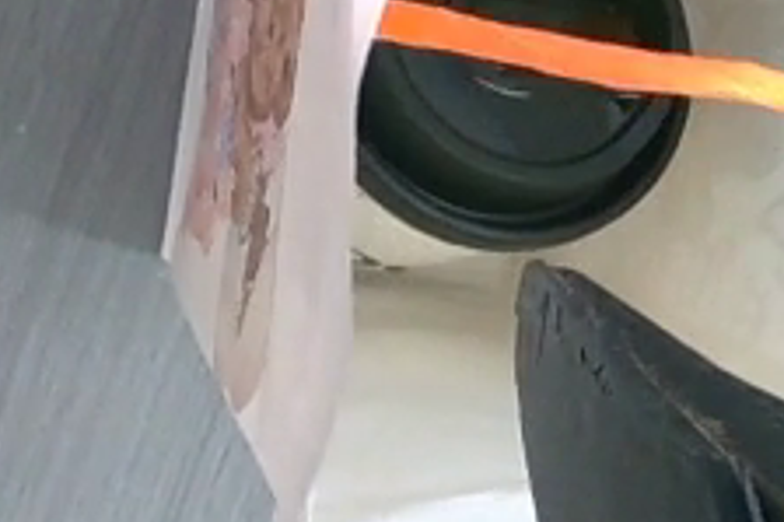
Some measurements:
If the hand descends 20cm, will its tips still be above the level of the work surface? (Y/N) Y.
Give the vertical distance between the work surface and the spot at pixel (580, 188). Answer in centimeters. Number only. 14.8
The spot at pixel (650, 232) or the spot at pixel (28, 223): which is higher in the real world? spot at pixel (650, 232)
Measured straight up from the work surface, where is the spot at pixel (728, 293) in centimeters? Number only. 13.9
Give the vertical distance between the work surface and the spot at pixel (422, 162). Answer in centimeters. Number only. 14.4
